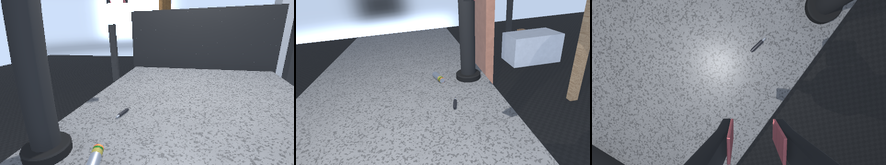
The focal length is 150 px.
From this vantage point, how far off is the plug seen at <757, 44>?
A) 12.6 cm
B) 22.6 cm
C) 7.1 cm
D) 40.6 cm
D) 40.6 cm
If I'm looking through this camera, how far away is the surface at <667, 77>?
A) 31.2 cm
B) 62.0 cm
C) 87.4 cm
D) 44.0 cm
D) 44.0 cm
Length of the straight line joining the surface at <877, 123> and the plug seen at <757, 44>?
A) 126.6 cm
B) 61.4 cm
A) 126.6 cm
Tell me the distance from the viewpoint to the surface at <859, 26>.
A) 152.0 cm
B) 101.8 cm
B) 101.8 cm
